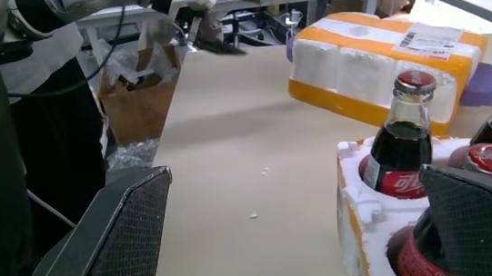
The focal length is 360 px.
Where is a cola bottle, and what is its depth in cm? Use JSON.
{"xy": [402, 145], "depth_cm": 26.6}
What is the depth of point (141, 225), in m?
0.08
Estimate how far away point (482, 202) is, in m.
0.07
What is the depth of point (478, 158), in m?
0.19
